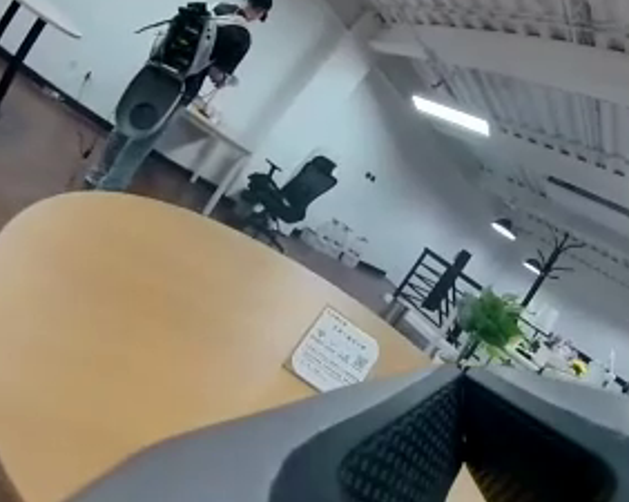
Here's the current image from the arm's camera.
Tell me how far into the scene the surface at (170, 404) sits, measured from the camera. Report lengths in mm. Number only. 399
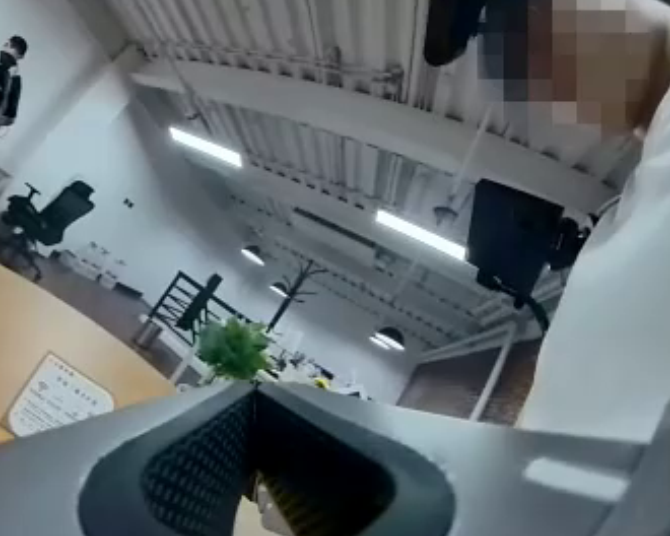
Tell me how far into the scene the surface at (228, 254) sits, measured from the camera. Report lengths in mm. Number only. 5138
